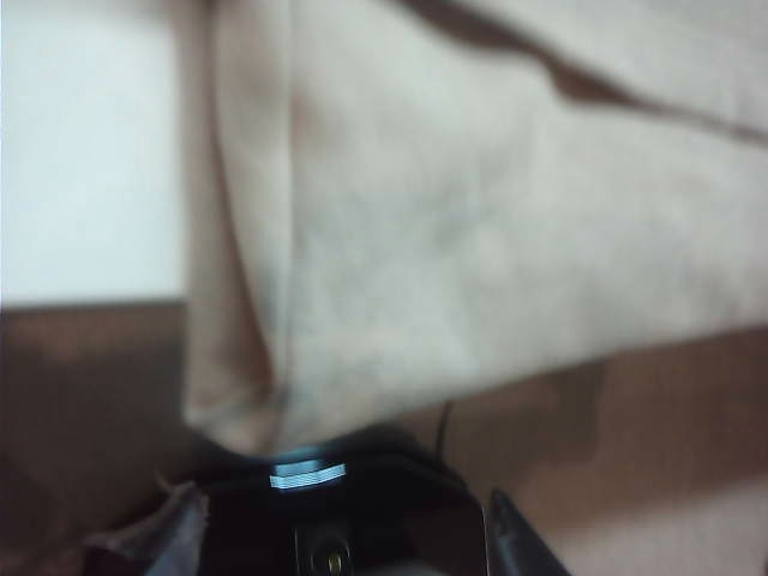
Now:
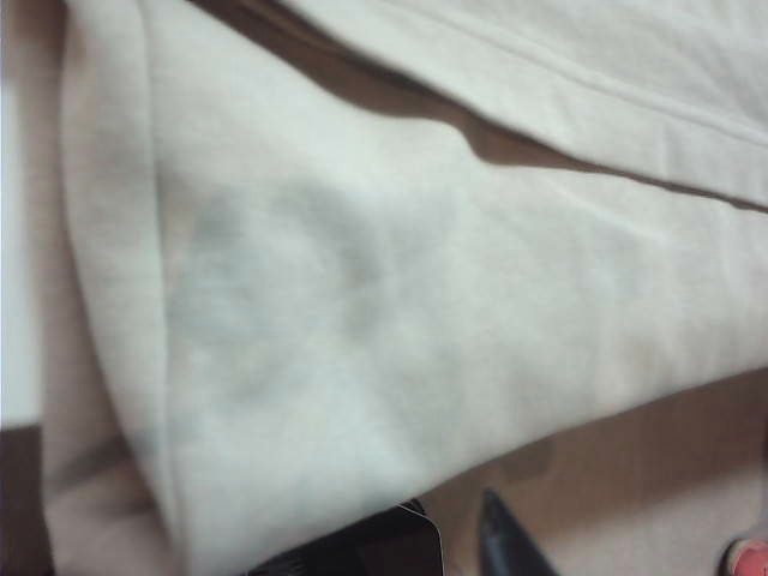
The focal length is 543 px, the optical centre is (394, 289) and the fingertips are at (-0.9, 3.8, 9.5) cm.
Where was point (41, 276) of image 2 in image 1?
[193, 179]
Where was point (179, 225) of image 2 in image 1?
[306, 137]
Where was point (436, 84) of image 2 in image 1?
[523, 31]
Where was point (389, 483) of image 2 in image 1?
[462, 375]
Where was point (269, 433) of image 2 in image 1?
[366, 316]
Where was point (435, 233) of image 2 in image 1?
[512, 167]
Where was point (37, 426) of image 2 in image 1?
[183, 302]
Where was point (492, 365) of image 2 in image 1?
[560, 285]
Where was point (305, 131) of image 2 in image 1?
[411, 68]
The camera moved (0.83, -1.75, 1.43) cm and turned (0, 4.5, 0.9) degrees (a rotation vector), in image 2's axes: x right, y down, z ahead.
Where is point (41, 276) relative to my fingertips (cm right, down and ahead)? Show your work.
In image 1: (193, 179)
Lens distortion: small
Without the rotation = (193, 179) rotated by (0, -4.5, -0.9) degrees = (141, 179)
Shift in x = 141 - 41 = 100 px
Pixels from centre = 141 - 394 = -253 px
Depth = (focal length * move right - pixels from centre * move ahead) / shift = (543 * 0.83 - (-253) * 1.43) / 100 = (450.69 - (-361.79)) / 100 = 812.48 / 100 = 8.1 cm
Right of the camera = (x - centre x) * depth / focal length = (41 - 394) * 8.1 / 543 = -5.3 cm
Down from the camera = (y - centre y) * depth / focal length = (276 - 289) * 8.1 / 543 = -0.2 cm
From the fingertips = (right, down, depth) - fingertips = (-5.3, -0.2, 8.1) - (-0.9, 3.8, 9.5) = (-4.4, -4.0, -1.4) cm
Between the fingers? no
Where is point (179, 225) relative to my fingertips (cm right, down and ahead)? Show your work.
In image 1: (306, 137)
Lens distortion: small
Without the rotation = (306, 137) rotated by (0, -4.5, -0.9) degrees = (259, 136)
Shift in y = 136 - 225 = -89 px
Pixels from centre = 136 - 289 = -153 px
Depth = (focal length * move down - pixels from centre * move ahead) / shift = (543 * (-1.75) - (-153) * 1.43) / (-89) = (-950.25 - (-218.79)) / (-89) = -731.46 / (-89) = 8.2 cm
Right of the camera = (x - centre x) * depth / focal length = (179 - 394) * 8.2 / 543 = -3.2 cm
Down from the camera = (y - centre y) * depth / focal length = (225 - 289) * 8.2 / 543 = -1.0 cm
From the fingertips = (right, down, depth) - fingertips = (-3.2, -1.0, 8.2) - (-0.9, 3.8, 9.5) = (-2.3, -4.8, -1.3) cm
Between the fingers? no
